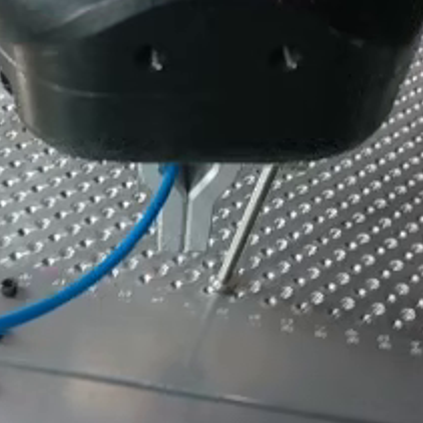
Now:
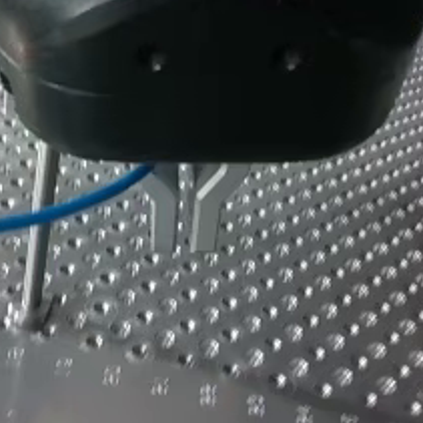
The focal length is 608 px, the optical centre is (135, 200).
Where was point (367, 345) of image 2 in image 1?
[396, 285]
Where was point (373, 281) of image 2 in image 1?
[400, 235]
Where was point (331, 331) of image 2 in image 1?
[369, 276]
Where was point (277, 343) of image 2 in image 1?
[338, 284]
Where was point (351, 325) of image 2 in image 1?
[384, 270]
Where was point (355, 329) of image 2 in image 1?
[387, 273]
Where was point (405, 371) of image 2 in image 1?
[422, 303]
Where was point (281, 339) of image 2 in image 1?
[340, 281]
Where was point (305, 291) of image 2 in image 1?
[354, 244]
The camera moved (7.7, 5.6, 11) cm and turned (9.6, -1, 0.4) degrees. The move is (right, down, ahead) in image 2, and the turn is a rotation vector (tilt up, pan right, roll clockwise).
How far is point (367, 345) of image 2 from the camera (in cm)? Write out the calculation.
Same point in image 1: (396, 285)
Lens distortion: small
Corrected for the turn = (396, 285) rotated by (-9.6, 1, -0.4) degrees = (420, 392)
Disparity in x = 420 - 367 = 53 px
Pixels from centre = 420 - 135 = 285 px
Depth = (focal length × move right - pixels from centre × move ahead) / disparity = (608 × 7.7 - 285 × 11) / 53 = (4681.6 - 3135) / 53 = 1546.6 / 53 = 29.2 cm
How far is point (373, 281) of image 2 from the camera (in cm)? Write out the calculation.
Same point in image 1: (400, 235)
Lens distortion: small
Corrected for the turn = (400, 235) rotated by (-9.6, 1, -0.4) degrees = (420, 338)
Disparity in y = 338 - 281 = 57 px
Pixels from centre = 338 - 200 = 138 px
Depth = (focal length × move down - pixels from centre × move ahead) / disparity = (608 × 5.6 - 138 × 11) / 57 = (3404.8 - 1518) / 57 = 1886.8 / 57 = 33.1 cm
